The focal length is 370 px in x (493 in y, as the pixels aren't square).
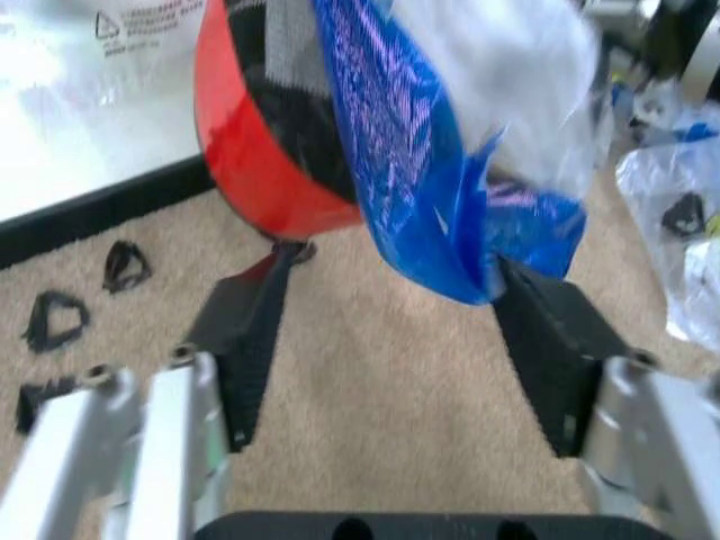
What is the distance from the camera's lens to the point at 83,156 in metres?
0.42

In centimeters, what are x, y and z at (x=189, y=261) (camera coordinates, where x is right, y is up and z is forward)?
(-22.6, 1.2, 48.8)

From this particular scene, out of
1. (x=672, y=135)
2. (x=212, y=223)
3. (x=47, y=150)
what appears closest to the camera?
(x=47, y=150)

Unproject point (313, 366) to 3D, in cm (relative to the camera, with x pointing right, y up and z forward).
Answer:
(-5.6, -8.7, 45.9)

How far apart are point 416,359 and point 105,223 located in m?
0.43

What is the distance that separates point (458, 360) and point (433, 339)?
3.9cm

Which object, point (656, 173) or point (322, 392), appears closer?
point (322, 392)

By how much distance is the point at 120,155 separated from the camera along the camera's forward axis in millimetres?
437

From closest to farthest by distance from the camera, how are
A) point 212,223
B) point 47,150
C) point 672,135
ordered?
point 47,150 → point 212,223 → point 672,135

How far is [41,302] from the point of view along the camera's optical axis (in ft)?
1.39

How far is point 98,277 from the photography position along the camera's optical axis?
0.45 m

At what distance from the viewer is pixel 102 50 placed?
0.32 metres

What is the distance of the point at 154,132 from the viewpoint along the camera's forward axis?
0.44 metres

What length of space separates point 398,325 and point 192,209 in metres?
0.32

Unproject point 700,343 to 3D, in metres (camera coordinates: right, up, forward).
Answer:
(0.544, -0.083, 0.578)

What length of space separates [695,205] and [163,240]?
89.1 centimetres

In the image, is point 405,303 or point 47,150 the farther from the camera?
point 405,303

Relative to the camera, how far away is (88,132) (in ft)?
1.32

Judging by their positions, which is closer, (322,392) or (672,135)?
(322,392)

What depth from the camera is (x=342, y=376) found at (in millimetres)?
461

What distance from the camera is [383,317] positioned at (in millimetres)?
509

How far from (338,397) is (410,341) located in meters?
0.12

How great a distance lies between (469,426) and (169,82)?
1.456 ft
